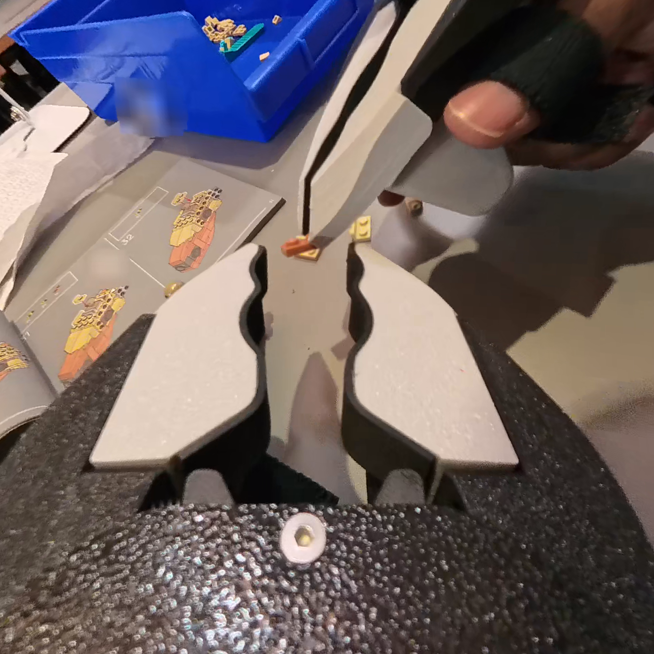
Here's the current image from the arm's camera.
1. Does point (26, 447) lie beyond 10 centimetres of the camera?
No
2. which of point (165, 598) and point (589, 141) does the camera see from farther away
point (589, 141)
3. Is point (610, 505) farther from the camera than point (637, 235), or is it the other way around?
point (637, 235)
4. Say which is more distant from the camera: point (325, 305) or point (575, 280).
point (325, 305)
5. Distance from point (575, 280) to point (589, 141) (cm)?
7.8
